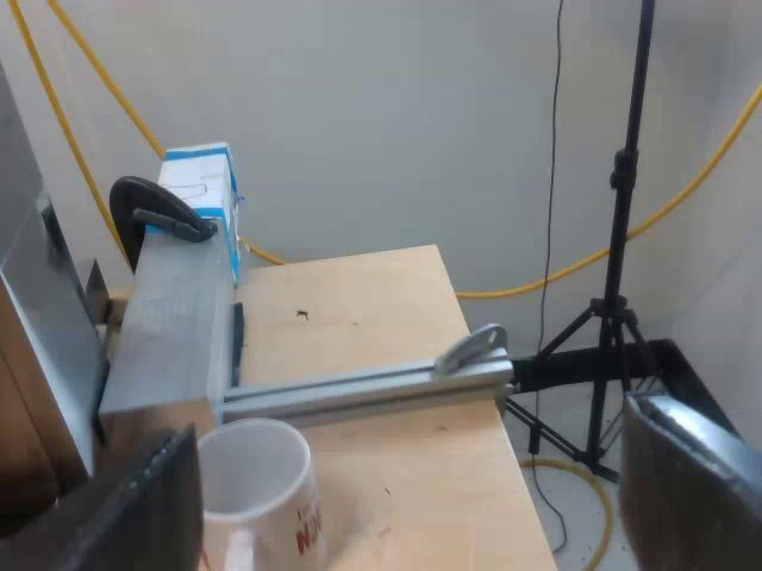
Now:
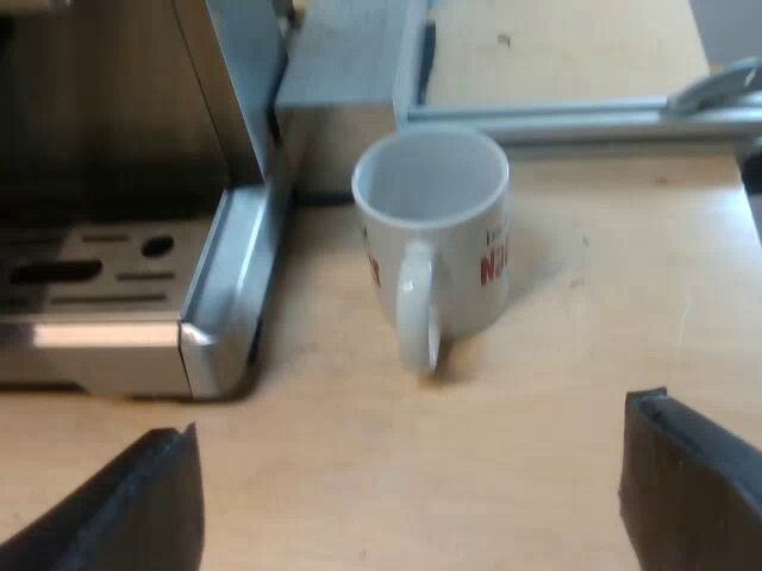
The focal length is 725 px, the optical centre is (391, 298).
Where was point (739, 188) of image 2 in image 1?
[501, 427]
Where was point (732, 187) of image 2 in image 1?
[496, 427]
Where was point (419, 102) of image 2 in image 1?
[234, 383]
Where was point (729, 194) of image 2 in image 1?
[494, 433]
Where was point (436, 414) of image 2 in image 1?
out of view
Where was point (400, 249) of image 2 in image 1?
[224, 541]
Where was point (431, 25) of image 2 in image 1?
[239, 304]
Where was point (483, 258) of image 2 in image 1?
[298, 532]
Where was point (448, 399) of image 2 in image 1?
out of view
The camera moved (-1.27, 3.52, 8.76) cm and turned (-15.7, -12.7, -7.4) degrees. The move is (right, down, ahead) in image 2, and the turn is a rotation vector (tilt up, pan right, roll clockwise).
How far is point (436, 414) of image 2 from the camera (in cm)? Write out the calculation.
Same point in image 1: out of view, so can't triangulate
Depth by eye: about 38.9 cm
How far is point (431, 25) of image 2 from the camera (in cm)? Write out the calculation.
Same point in image 1: (239, 304)
Lens distortion: small
With the camera's turn undone = (239, 304) rotated by (15.7, 12.7, 7.4) degrees = (413, 93)
Shift in y = 93 - 25 = 68 px
Pixels from centre = 93 - 298 = -205 px
Depth = (focal length * move down - pixels from centre * move ahead) / shift = (725 * 3.52 - (-205) * 8.76) / 68 = (2552 - (-1795.8)) / 68 = 4347.8 / 68 = 63.9 cm
